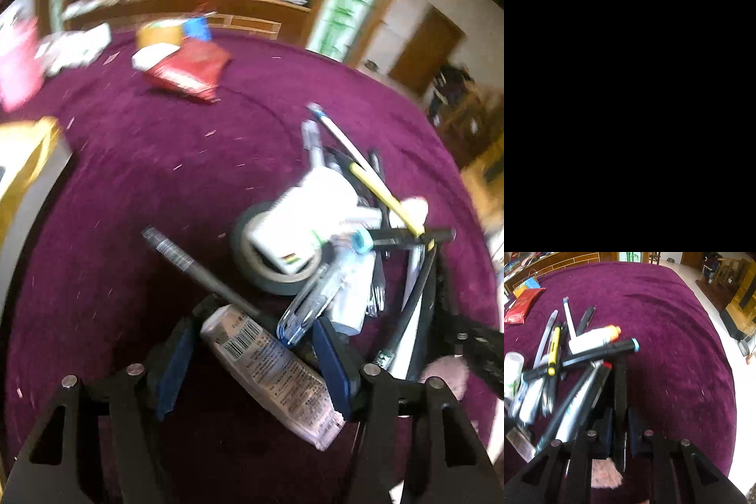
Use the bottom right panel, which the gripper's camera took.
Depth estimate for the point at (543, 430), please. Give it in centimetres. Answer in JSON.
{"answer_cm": 11.1}

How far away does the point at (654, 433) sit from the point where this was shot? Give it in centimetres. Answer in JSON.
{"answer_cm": 7.6}

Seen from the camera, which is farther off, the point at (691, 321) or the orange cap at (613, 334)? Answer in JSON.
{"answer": "point at (691, 321)"}

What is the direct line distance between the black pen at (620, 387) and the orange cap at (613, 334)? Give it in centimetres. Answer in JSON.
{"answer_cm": 7.0}

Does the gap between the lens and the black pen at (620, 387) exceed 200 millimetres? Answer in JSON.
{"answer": false}

